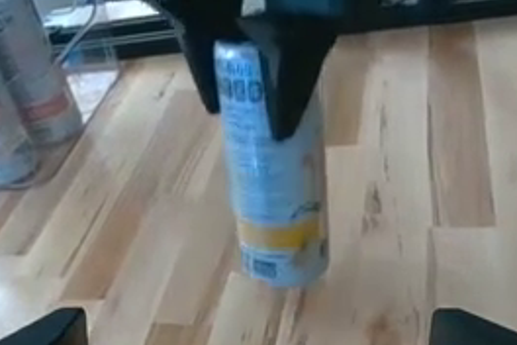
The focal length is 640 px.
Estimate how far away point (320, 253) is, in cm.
38.2
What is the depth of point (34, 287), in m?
0.49
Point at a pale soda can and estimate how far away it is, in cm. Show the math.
Pixel: (269, 165)
Endpoints: (229, 168), (324, 158)
Apparent size = √((324 − 229)² + (168 − 158)²) = 96 px
Actual size ≈ 5.3 cm
Distance from the camera = focal length × actual size / apparent size = 640 × 5.3 / 96 = 35.3 cm
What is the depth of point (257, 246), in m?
0.37
